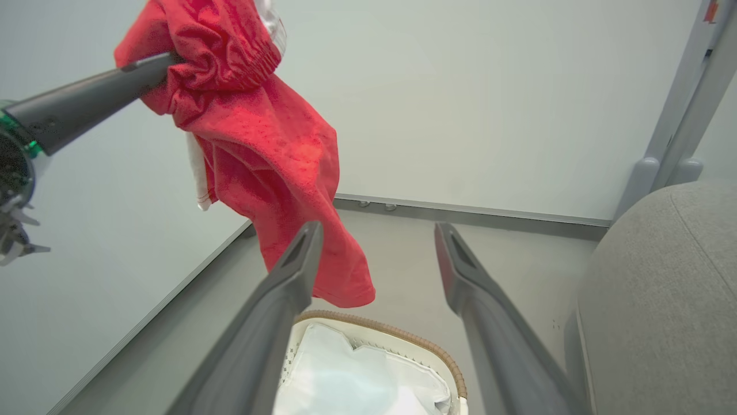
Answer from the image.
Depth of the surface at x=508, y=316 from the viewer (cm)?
6.9
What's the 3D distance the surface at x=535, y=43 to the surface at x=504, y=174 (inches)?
10.4
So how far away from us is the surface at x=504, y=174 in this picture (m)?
0.636
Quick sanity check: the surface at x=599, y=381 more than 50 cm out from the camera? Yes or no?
No.
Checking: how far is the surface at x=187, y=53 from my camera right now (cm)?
15.3
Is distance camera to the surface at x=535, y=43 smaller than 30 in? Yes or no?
Yes.
